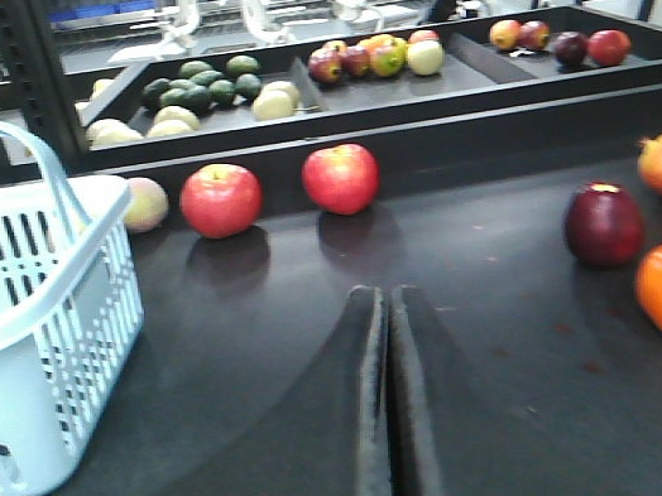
What's the spacing between the jaw tips and the basket located at column 63, row 313? Give it in centimeters.
Answer: 41.3
